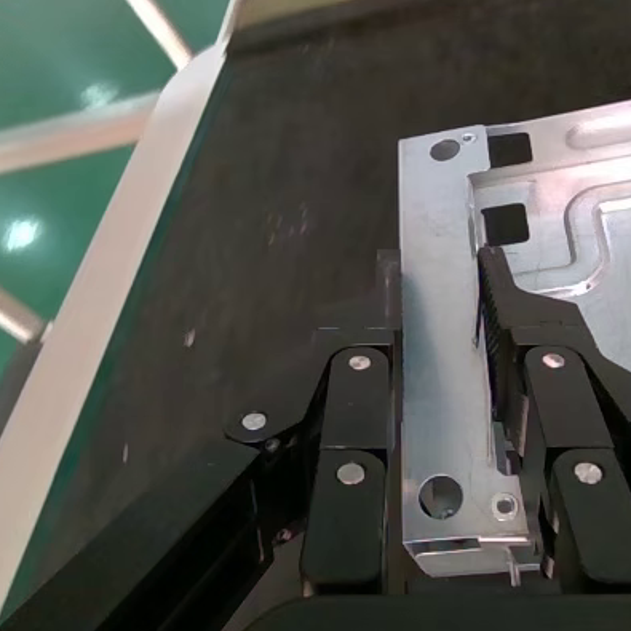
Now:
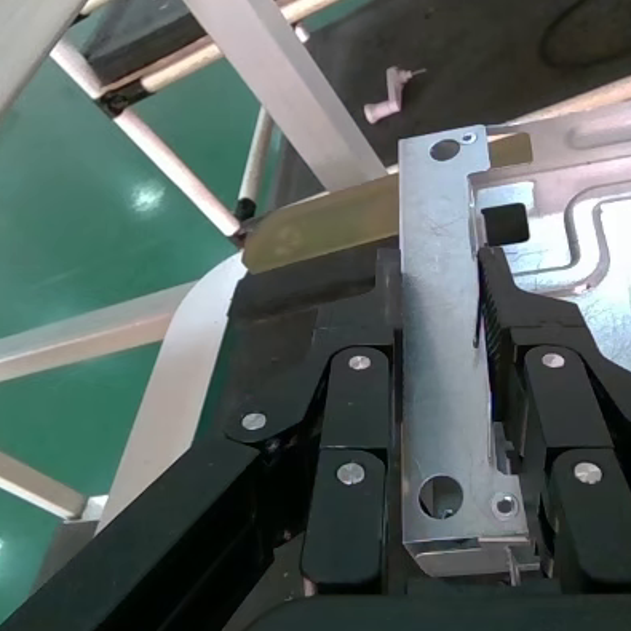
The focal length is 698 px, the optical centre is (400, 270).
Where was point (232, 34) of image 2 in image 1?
out of view
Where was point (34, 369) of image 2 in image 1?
[15, 165]
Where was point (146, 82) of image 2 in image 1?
out of view
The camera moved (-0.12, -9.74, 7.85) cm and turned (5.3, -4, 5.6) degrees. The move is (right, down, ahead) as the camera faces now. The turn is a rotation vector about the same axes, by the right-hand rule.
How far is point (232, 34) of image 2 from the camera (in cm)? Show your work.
In image 1: out of view, so can't triangulate
Depth by eye ≈ 35.4 cm
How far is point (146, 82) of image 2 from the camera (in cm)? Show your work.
In image 1: out of view, so can't triangulate
Depth by eye ≈ 88.0 cm
